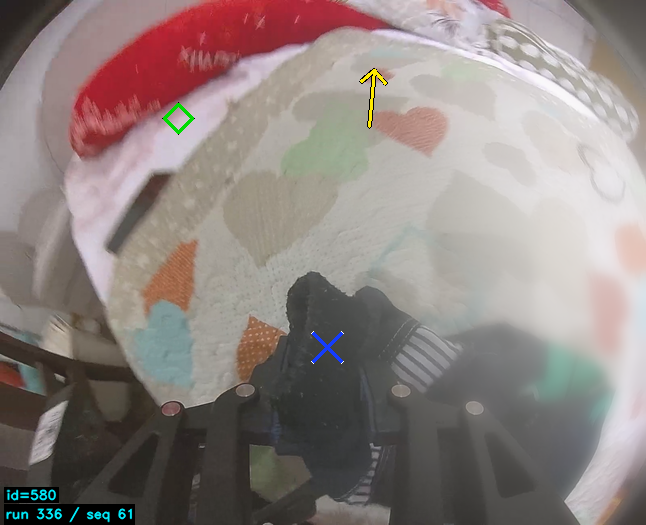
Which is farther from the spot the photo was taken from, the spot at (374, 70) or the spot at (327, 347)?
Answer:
the spot at (374, 70)
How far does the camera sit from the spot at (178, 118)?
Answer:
381 mm
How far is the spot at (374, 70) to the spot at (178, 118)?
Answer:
399 mm
